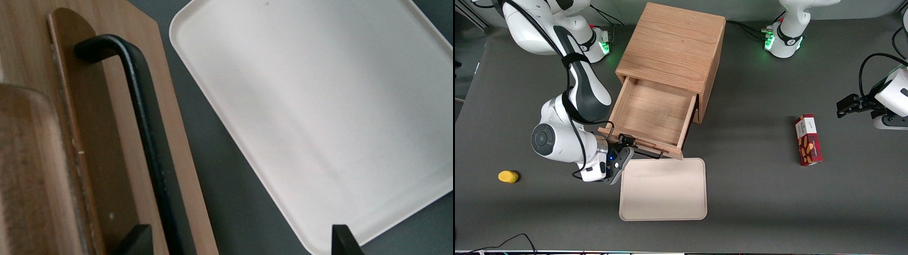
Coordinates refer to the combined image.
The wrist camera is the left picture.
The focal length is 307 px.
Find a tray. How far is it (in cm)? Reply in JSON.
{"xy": [341, 93], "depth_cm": 37.8}
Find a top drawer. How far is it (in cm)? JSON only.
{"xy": [32, 117], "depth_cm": 13.6}
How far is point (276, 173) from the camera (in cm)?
39.1
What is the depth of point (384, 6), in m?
0.371
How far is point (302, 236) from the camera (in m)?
0.377
